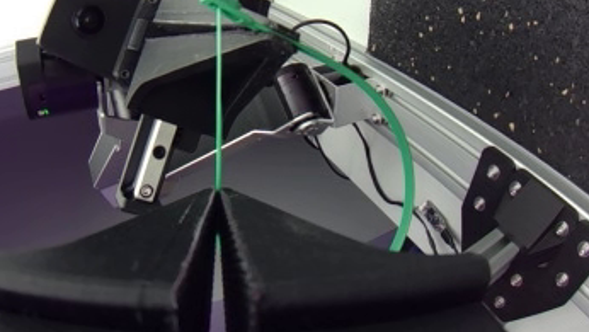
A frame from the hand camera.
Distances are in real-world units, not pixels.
How far apart, point to point, are pixel (58, 97) and pixel (531, 228)? Tell me briefly.
=> Best guess: 0.367 m.
need distance pixel (521, 285) to pixel (220, 34)
Tell me briefly.
=> It comes to 0.365 m.
How much farther into the scene does pixel (360, 176) lie than pixel (33, 319)? Tell me briefly.
=> It's 0.596 m deeper.
How far back from the lens is pixel (58, 97)? Tell me briefly.
=> Estimated at 0.229 m.
how far away is pixel (373, 138) from the camera in this shot
Tell me briefly.
=> Approximately 0.563 m.
How far are pixel (373, 138) and pixel (360, 176) from each other? Tell me briefly.
=> Best guess: 0.089 m.
Need to know how much deeper pixel (521, 285) is than pixel (220, 34). Tell me briefly.
=> Close to 0.211 m.
